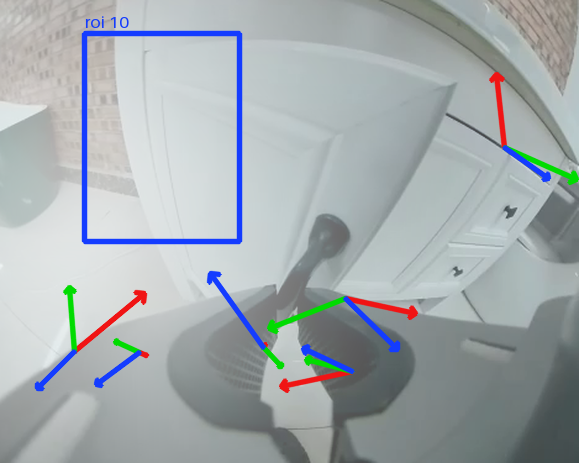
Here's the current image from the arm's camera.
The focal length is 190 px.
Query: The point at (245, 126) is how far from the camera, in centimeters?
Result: ~19.8 cm
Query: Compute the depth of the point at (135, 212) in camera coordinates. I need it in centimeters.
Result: ~75.9 cm
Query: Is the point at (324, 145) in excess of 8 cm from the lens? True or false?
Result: true
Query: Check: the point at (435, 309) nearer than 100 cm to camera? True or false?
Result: true
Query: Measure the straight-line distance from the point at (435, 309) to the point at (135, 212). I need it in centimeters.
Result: ~142.9 cm
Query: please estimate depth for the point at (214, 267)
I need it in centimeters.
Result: ~41.6 cm
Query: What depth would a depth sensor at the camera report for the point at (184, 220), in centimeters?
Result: ~31.8 cm
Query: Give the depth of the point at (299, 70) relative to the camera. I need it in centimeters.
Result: ~15.0 cm
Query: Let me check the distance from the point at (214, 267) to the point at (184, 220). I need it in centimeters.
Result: ~14.2 cm
